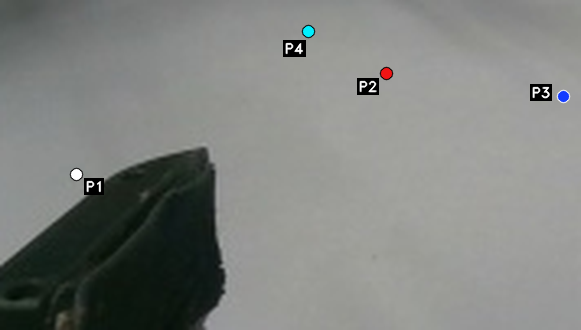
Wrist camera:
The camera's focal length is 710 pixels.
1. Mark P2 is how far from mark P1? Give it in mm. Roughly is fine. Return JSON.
{"value_mm": 124}
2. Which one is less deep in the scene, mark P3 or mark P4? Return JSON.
{"value": "mark P3"}
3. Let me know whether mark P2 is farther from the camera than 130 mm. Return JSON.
{"value": true}
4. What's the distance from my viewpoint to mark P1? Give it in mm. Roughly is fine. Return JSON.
{"value_mm": 285}
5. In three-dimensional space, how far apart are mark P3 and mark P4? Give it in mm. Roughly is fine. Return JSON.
{"value_mm": 123}
